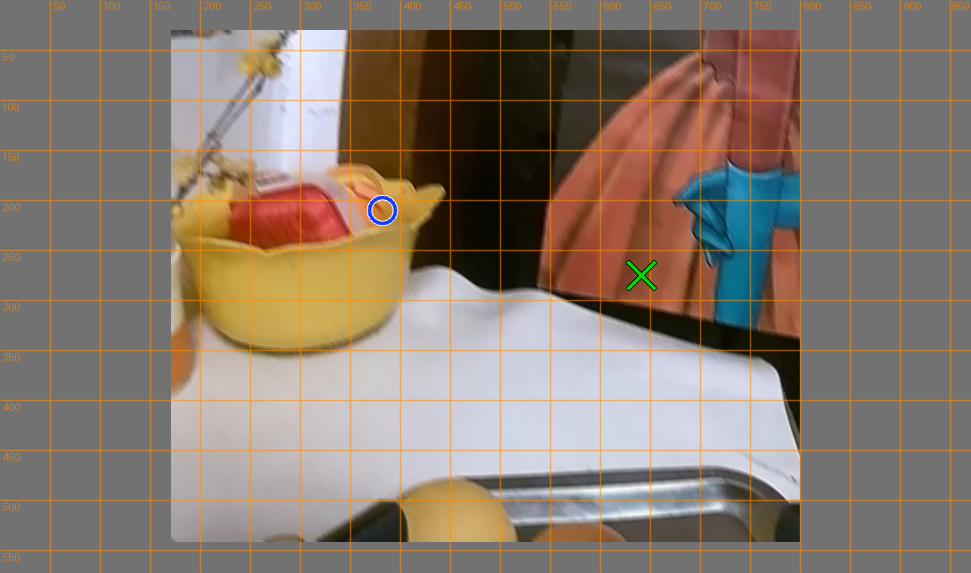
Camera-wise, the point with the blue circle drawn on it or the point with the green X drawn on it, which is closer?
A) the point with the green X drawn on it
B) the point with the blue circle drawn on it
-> B) the point with the blue circle drawn on it
